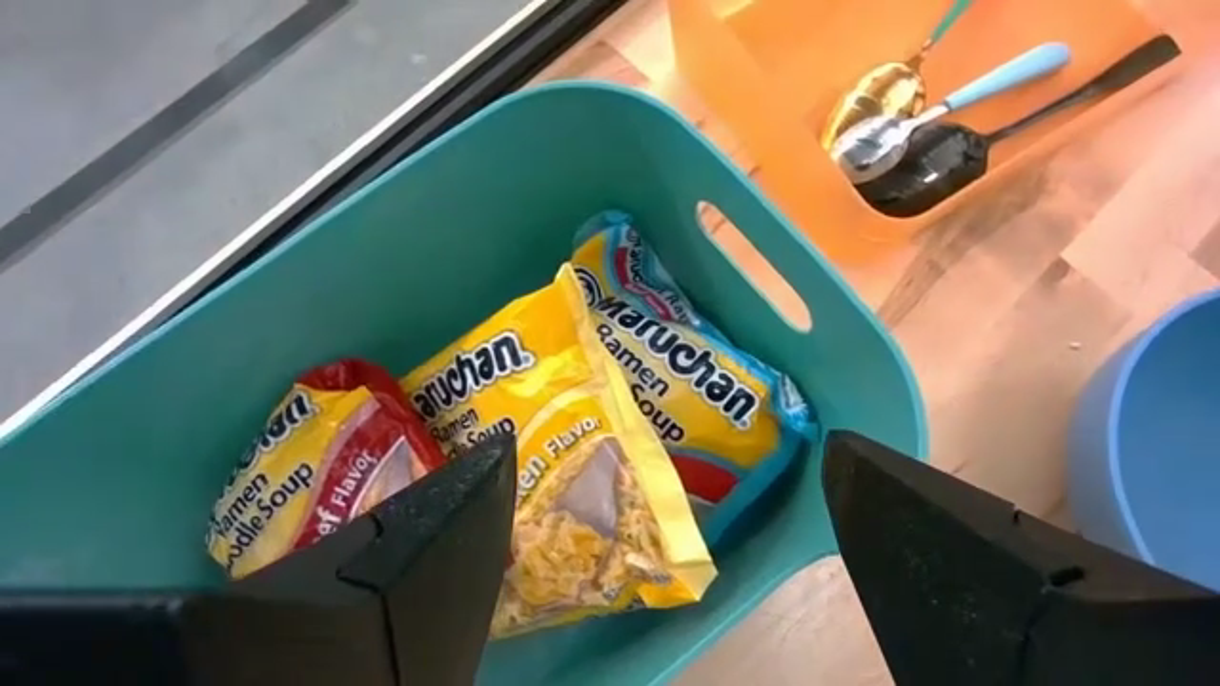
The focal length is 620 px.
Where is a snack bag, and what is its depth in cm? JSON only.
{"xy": [527, 380], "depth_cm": 21.6}
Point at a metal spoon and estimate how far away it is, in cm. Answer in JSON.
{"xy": [870, 149], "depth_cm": 31.5}
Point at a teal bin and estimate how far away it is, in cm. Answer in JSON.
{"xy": [447, 239], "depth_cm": 23.6}
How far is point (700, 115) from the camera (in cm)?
34.1
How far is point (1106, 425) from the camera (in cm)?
21.8
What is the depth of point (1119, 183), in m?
0.318
